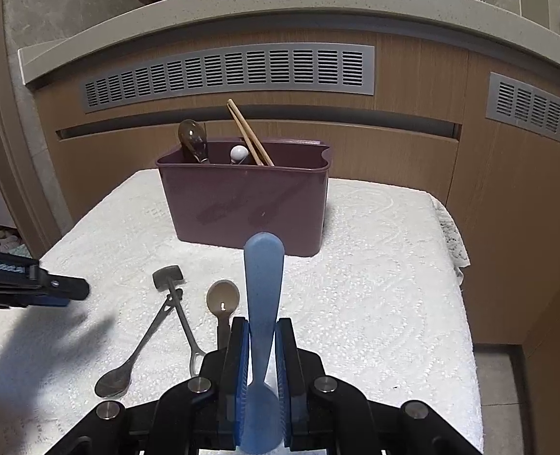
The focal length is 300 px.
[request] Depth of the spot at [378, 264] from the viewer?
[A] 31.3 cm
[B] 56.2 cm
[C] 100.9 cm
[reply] A
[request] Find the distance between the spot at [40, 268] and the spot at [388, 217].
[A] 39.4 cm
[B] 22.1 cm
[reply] A
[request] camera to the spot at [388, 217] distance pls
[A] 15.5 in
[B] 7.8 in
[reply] A
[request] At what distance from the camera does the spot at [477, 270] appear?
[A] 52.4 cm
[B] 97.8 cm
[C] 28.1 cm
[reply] A
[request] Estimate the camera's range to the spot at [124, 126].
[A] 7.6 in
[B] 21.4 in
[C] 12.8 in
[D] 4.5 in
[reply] B
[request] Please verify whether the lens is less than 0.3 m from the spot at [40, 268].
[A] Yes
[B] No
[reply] A
